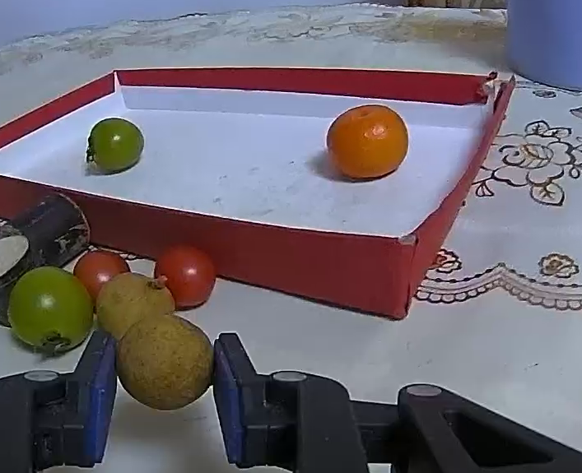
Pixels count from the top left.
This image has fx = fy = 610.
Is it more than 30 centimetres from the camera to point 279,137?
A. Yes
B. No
A. Yes

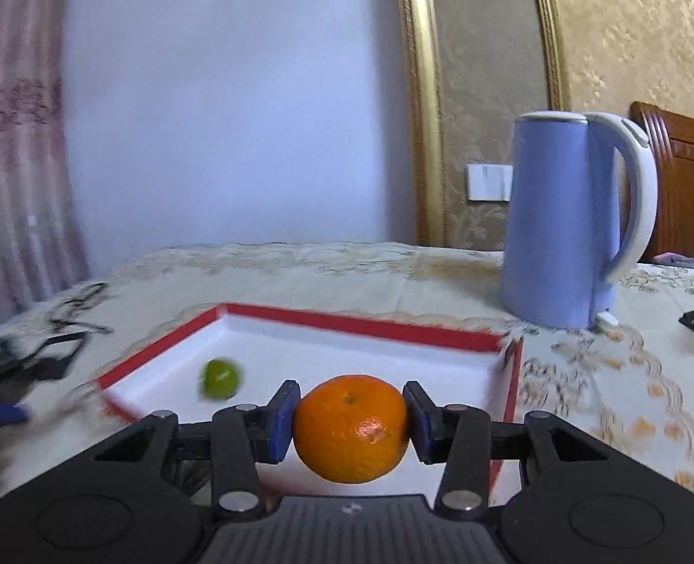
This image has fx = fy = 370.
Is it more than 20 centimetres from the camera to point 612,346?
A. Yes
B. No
A. Yes

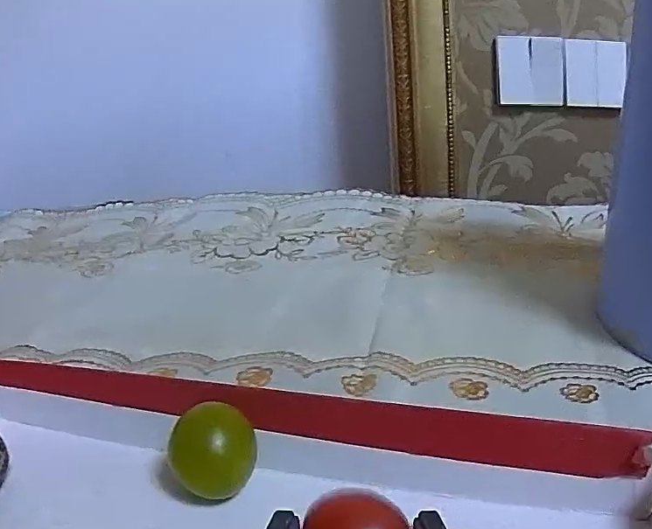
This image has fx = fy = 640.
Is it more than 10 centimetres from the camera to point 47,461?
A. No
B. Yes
B. Yes

